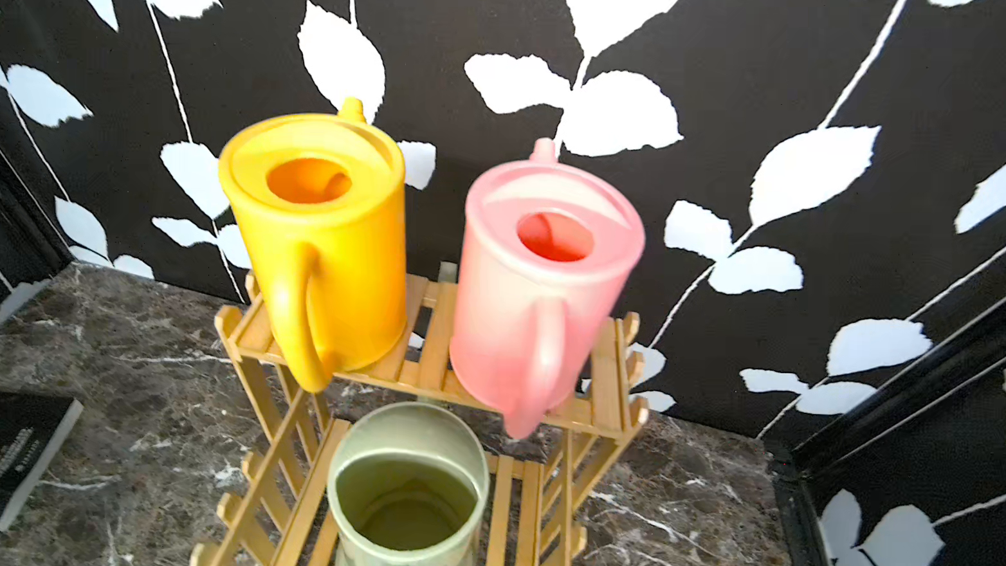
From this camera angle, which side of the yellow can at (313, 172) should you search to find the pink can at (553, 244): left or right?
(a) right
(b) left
(a)
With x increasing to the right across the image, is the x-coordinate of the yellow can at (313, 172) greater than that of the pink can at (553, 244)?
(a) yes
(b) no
(b)
